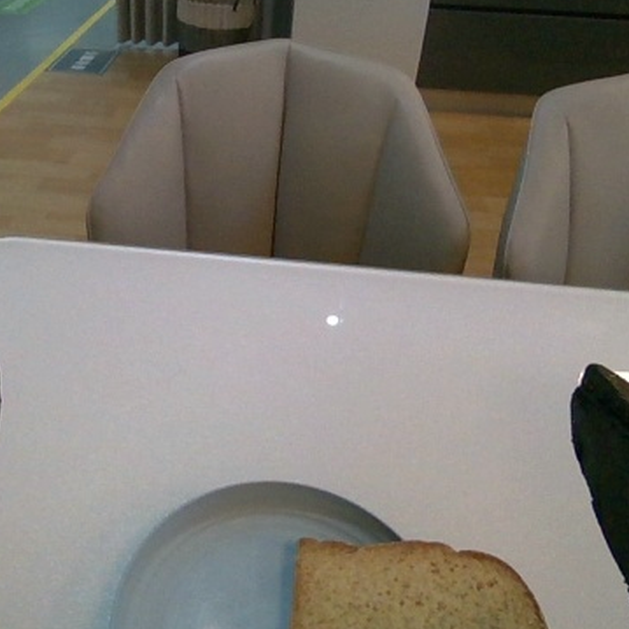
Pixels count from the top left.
Which way, and how far, should the hand shift sideways to be centered on the plate at x=204, y=575? (Unit: meters) Reply in plain English. That's 0.017 meters left.
up or down in the cam view to aim at the plate at x=204, y=575
Reply in plain English. Down, in the camera frame.
Is the plate at x=204, y=575 still farther away than 0.09 meters along the line the tool tip is pointing? Return a boolean. True
